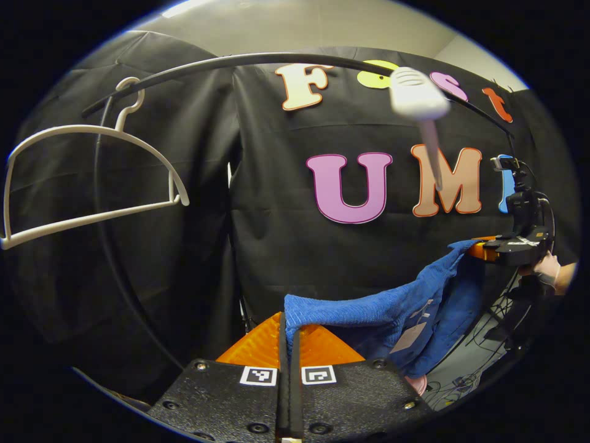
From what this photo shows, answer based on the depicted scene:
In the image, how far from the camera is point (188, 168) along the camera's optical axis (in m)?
0.523

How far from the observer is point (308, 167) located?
692 mm

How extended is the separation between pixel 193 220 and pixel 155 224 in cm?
14.9

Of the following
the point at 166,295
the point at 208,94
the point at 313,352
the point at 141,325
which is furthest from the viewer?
the point at 208,94

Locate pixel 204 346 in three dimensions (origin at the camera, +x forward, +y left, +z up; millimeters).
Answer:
(562, 349, -557)

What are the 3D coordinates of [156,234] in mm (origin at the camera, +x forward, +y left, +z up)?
(432, 371, -37)

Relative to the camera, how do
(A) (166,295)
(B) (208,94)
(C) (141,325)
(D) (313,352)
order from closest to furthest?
(D) (313,352)
(C) (141,325)
(A) (166,295)
(B) (208,94)

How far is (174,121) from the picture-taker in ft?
1.452

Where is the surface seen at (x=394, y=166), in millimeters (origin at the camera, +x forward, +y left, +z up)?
(596, -345, 217)

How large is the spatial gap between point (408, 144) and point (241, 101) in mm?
709

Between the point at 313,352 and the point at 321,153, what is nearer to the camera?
the point at 313,352

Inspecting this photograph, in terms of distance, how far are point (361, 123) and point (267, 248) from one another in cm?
67.0

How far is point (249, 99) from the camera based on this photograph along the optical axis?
689 millimetres

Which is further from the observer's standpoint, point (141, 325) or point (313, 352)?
point (141, 325)

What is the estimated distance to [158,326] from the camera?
39.8 centimetres

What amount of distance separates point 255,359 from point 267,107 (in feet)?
2.825

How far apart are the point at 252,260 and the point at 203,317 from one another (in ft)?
1.181

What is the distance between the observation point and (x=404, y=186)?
1.984 feet

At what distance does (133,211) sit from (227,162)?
0.599 metres

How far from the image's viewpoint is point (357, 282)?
0.738 m

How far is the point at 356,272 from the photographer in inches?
28.82

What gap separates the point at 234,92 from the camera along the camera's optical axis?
2.281 ft

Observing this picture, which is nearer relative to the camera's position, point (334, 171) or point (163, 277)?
point (163, 277)
